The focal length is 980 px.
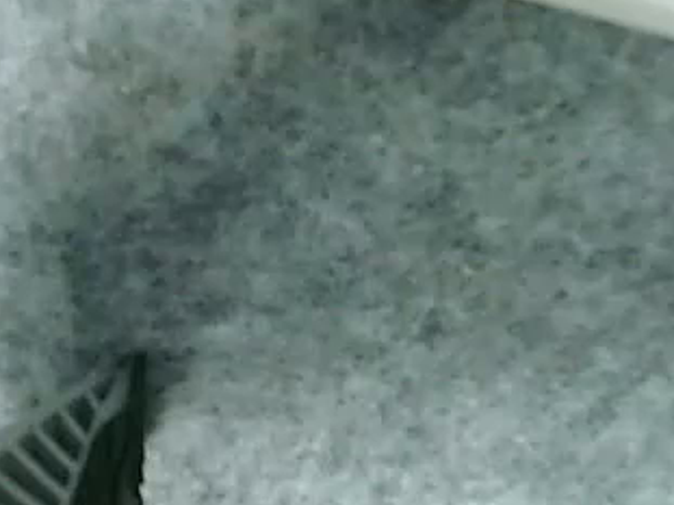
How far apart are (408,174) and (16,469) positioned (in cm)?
5.5

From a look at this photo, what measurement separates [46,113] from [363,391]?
5.7 cm

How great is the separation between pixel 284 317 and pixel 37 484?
0.126ft

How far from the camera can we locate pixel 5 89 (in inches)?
3.90

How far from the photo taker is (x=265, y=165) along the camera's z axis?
0.365 ft

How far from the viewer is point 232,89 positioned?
0.106m

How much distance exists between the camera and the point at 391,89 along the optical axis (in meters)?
0.111

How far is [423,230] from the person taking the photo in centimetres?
12.1

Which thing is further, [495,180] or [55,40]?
[495,180]

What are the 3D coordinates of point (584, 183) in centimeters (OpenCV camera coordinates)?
(3.0, -0.9, 12.4)

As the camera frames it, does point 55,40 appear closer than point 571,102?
Yes

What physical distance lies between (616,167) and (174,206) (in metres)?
0.054

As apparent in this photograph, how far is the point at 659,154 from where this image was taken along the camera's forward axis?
0.125 meters

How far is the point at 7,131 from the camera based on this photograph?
10.1 cm

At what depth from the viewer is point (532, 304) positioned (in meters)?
0.132

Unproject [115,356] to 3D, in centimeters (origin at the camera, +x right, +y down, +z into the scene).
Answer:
(-2.7, 1.3, 11.9)

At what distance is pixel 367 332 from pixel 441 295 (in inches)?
0.41

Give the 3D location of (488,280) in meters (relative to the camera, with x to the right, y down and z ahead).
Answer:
(0.019, 0.004, 0.128)

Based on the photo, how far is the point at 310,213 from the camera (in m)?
0.116

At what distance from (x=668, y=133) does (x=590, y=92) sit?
1.3 centimetres
